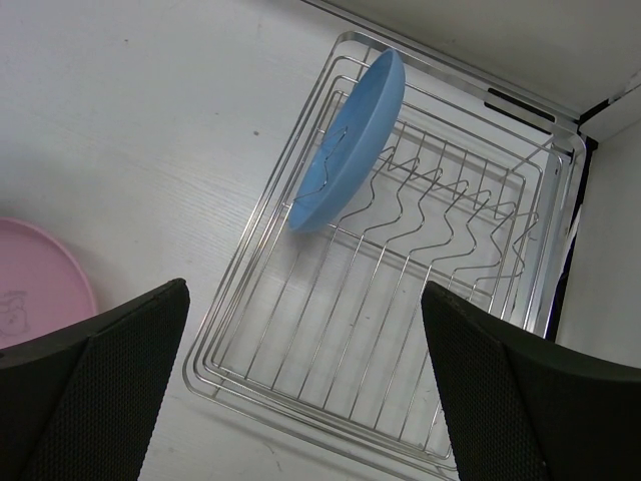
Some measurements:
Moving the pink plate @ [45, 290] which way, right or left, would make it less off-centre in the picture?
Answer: right
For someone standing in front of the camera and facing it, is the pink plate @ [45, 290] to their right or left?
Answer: right
